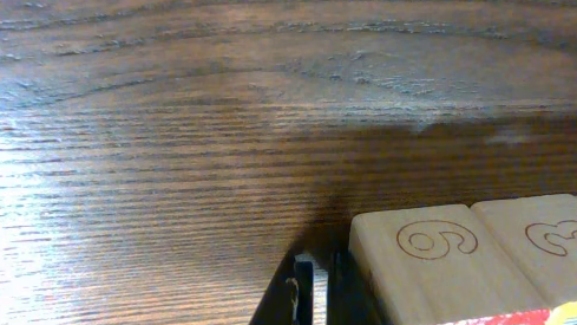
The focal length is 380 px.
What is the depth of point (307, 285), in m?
0.08
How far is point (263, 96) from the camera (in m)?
0.07
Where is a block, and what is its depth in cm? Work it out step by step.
Pixel: (460, 303)
Edge pixels: (366, 278), (525, 278)
Apparent span = 525 - 366 = 159 px
Actual span ≈ 3.2 cm
Depth = focal length · actual span / apparent span = 380 · 3.2 / 159 = 7.6 cm
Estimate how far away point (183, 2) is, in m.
0.06
